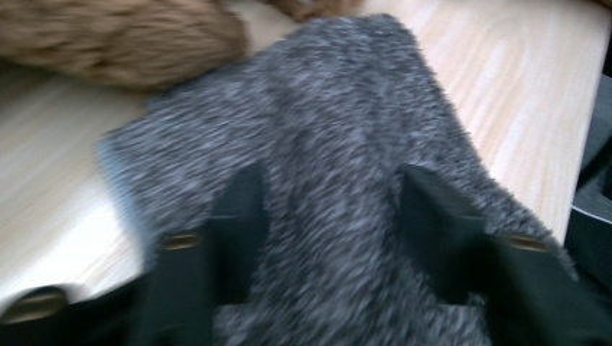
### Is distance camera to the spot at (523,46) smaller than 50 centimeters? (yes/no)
yes

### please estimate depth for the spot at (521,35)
about 20.3 centimeters

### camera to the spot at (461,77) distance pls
about 17.7 centimeters

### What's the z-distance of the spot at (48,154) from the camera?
about 12.2 centimeters

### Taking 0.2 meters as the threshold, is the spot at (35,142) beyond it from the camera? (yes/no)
no

